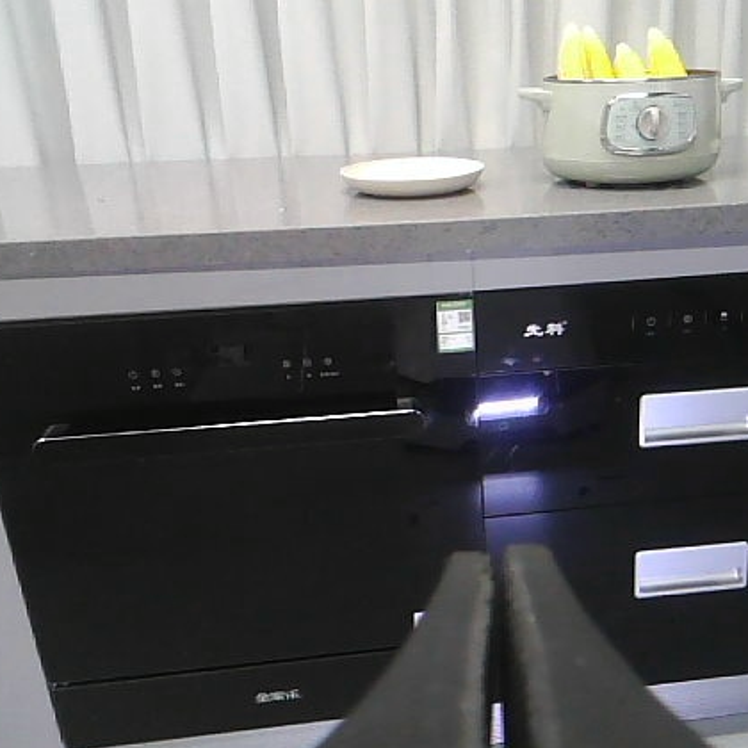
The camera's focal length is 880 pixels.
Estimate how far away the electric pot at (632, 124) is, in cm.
107.2
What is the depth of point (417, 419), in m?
1.088
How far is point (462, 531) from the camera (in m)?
1.186
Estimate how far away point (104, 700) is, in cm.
120.2
